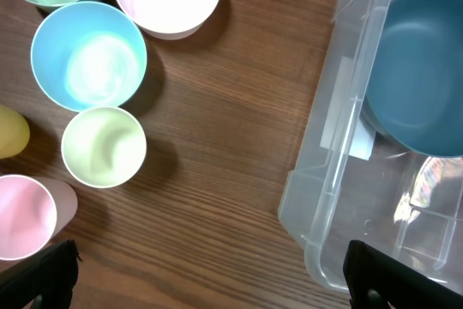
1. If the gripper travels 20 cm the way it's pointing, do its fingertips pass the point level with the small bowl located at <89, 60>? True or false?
False.
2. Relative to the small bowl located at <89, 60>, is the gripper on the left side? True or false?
False.
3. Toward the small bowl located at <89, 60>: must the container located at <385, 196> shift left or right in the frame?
left
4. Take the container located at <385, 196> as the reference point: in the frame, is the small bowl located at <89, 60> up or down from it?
up
